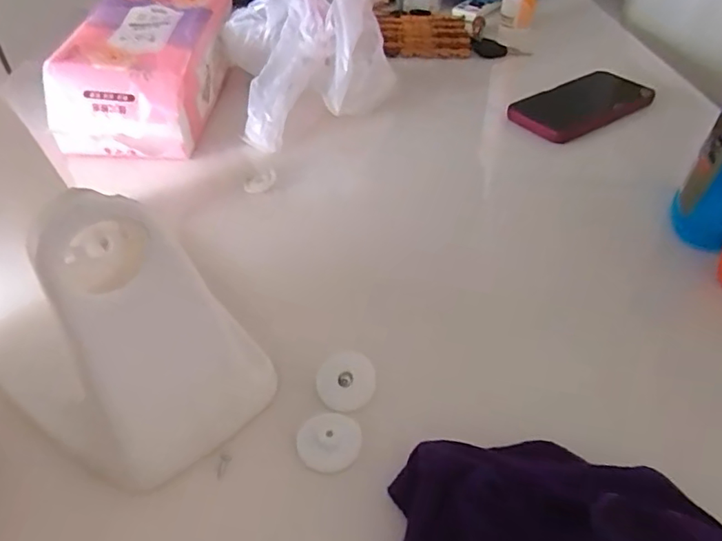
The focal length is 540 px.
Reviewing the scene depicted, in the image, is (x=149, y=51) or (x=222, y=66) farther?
(x=222, y=66)

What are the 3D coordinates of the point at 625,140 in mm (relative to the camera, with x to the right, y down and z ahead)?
(267, -131, 545)

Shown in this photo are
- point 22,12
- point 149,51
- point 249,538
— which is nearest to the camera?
point 249,538

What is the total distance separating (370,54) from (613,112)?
27.0cm

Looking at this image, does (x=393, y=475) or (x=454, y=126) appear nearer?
(x=393, y=475)

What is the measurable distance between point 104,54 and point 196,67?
0.285ft

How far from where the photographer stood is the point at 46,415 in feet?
1.009

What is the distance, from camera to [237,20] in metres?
0.581

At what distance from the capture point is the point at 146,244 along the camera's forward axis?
0.223 meters

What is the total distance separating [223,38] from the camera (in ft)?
2.002

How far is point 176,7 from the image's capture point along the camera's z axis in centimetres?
60.9

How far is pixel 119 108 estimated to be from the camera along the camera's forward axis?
0.504m

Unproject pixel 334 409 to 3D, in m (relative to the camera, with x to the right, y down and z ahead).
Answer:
(-0.016, 0.083, 0.323)

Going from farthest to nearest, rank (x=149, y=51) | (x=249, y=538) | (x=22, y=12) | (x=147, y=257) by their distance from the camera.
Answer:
(x=22, y=12), (x=149, y=51), (x=249, y=538), (x=147, y=257)

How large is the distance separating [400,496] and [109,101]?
433 millimetres

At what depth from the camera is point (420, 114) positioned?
60.4cm

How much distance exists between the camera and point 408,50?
2.381 ft

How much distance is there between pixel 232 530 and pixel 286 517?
0.028m

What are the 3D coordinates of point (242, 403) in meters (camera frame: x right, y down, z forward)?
(-0.069, 0.077, 0.314)

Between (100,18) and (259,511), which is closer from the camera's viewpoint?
(259,511)

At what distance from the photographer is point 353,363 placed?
0.332 meters

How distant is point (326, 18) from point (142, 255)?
0.413m

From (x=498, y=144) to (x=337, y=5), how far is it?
217 mm
